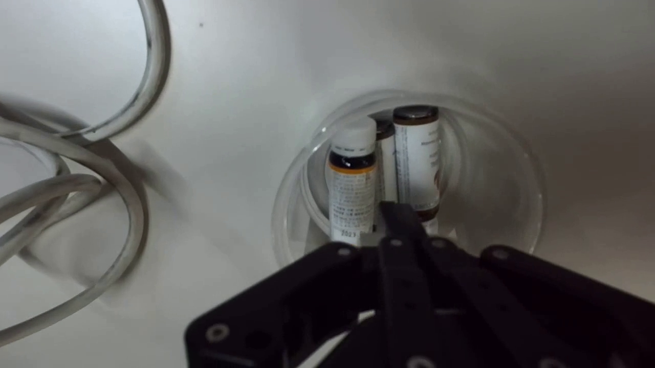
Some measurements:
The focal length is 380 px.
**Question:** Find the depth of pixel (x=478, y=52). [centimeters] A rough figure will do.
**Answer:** That's 20 centimeters.

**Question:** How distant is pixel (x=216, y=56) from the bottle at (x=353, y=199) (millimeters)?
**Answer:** Roughly 104 millimeters.

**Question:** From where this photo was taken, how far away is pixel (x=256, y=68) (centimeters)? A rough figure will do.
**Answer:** It's about 20 centimeters away.

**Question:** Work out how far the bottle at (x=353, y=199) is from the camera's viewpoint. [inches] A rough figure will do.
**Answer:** Somewhere near 7 inches.

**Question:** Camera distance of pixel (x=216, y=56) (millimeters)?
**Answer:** 198 millimeters, roughly.

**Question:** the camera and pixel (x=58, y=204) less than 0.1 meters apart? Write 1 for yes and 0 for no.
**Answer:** 0

